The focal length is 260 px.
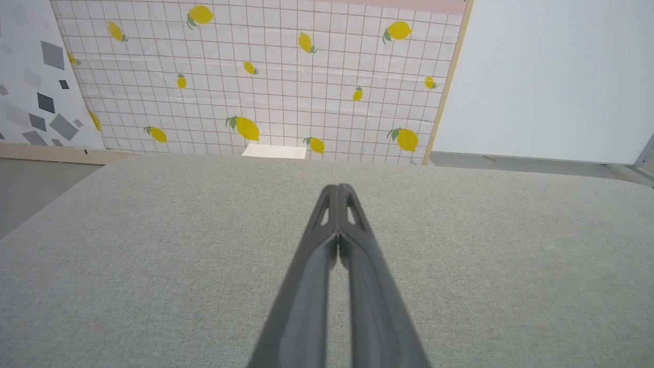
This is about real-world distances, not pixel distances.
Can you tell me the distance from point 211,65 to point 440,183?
2.622 ft

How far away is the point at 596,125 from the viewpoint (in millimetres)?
1089

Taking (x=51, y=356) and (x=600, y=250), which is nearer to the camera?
(x=51, y=356)

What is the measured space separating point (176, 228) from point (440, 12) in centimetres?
87.9

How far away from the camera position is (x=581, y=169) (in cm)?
126.8

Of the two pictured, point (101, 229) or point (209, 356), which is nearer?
point (209, 356)

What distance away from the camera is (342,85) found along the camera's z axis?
0.86 meters

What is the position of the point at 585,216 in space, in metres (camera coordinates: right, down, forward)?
(0.376, 0.047, 0.357)

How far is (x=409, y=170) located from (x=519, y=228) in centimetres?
17.7

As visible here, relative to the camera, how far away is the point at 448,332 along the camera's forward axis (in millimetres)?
214

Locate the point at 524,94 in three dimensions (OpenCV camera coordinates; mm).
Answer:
(814, -370, 1018)

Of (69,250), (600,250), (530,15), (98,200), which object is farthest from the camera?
(530,15)

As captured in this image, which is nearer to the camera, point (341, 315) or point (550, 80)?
point (341, 315)

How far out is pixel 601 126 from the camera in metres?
1.09

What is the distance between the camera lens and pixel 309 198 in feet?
1.17

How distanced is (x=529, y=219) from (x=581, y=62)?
1082mm

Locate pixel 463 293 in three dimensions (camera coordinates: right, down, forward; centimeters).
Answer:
(13.0, 10.4, 24.4)

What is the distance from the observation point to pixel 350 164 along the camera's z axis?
0.45 metres

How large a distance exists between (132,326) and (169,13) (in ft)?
2.90

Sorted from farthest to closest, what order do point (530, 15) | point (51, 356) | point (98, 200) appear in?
point (530, 15)
point (98, 200)
point (51, 356)

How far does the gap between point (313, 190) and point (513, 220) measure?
0.27 m

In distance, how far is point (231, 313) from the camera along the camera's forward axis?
0.22 m

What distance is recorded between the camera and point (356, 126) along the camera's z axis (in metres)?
0.94
